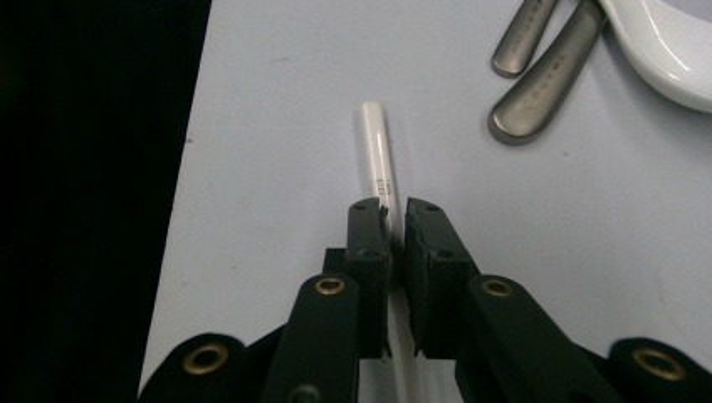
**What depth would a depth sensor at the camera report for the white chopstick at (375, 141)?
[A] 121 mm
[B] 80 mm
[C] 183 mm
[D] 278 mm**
A

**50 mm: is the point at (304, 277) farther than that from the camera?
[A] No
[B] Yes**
B

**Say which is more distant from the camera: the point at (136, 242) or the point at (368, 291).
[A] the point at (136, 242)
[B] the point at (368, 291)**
A

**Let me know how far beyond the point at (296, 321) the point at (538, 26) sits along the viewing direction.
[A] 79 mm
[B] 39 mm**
A

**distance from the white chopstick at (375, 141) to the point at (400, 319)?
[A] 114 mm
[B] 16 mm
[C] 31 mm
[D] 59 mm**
D

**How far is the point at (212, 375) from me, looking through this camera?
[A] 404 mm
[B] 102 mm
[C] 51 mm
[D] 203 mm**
C

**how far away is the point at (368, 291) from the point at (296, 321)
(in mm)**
18 mm

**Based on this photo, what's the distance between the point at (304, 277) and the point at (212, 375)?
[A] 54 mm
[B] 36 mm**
A

